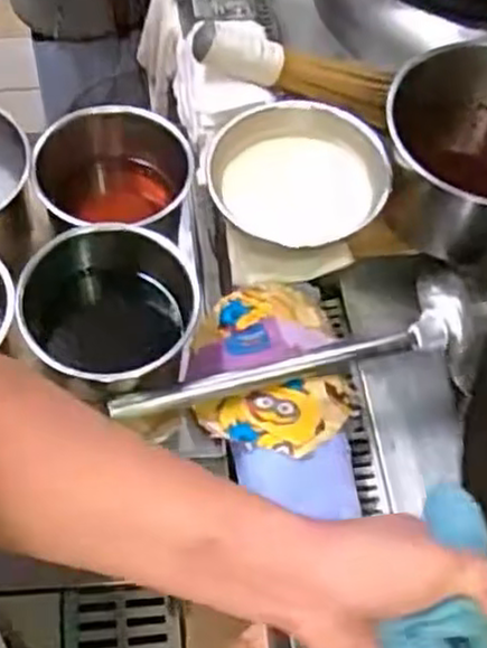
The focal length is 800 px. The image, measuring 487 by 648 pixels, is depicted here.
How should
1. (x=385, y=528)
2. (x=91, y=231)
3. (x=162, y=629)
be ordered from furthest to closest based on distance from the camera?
(x=162, y=629) → (x=91, y=231) → (x=385, y=528)

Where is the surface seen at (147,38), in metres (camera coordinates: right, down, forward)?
(-0.147, -0.430, 1.183)

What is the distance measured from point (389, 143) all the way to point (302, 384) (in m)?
0.261

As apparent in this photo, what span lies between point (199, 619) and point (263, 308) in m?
0.797

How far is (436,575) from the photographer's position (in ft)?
1.379

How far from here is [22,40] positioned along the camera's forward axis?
1.950 m

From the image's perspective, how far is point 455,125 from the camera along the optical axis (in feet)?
2.895

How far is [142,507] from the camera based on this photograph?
396 mm

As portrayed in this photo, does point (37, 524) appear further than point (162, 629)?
No

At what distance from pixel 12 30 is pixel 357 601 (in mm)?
1887

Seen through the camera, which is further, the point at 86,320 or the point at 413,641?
the point at 86,320

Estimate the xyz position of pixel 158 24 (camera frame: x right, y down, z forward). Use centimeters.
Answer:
(-12.0, -41.8, 109.6)

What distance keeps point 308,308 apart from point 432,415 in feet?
0.671

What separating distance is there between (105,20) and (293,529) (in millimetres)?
1244

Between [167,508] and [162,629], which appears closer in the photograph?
[167,508]

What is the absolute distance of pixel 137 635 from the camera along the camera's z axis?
4.533 feet

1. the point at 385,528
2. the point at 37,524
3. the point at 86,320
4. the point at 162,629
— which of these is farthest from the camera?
the point at 162,629

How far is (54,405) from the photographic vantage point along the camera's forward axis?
39.8 centimetres

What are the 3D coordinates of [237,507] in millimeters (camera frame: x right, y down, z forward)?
(-4, 93, 416)

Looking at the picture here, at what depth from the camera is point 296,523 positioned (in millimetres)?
426

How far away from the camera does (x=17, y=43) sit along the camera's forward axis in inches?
77.28

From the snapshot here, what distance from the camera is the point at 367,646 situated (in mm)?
445

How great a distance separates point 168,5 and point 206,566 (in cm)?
83.6
